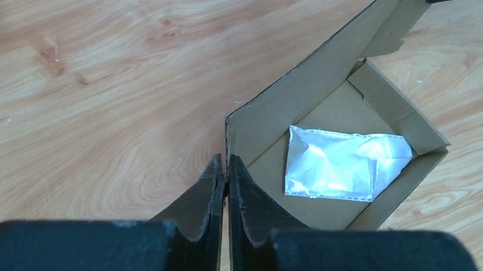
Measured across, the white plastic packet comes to 46 mm.
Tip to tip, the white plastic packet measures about 82 mm.
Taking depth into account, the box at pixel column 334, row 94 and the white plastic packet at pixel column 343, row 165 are 54 mm apart.
